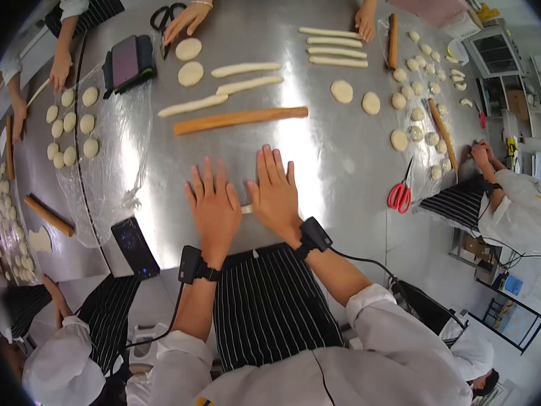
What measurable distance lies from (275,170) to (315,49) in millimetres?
343

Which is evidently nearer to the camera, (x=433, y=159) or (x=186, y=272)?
(x=186, y=272)

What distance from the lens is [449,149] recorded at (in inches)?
22.02

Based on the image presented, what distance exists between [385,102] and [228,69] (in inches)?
17.51

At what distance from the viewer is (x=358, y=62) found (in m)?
0.447

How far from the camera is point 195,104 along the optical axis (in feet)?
1.326

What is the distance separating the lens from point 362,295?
0.336 meters

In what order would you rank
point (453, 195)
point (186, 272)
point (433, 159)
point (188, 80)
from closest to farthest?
point (186, 272) → point (188, 80) → point (433, 159) → point (453, 195)

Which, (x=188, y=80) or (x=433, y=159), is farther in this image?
(x=433, y=159)

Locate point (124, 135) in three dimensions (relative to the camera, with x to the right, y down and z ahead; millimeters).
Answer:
(-352, -162, 388)

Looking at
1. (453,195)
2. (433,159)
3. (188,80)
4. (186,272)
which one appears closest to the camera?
(186,272)

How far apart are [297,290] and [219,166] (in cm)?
47.1

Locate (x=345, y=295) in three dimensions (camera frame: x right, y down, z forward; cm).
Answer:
(15.6, 19.5, 38.4)

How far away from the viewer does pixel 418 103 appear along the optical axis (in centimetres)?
50.6

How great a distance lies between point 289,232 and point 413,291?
1.749m

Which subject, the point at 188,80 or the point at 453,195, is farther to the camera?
the point at 453,195

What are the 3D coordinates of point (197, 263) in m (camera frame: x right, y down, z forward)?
(-0.137, 0.112, 0.359)

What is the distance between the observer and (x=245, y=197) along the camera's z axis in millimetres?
465

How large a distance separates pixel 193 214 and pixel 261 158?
0.193m

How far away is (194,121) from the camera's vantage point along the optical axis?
0.411 meters

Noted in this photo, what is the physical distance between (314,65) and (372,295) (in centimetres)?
54.4

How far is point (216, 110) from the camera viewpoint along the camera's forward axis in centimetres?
44.4

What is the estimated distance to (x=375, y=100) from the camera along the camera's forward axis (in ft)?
1.562
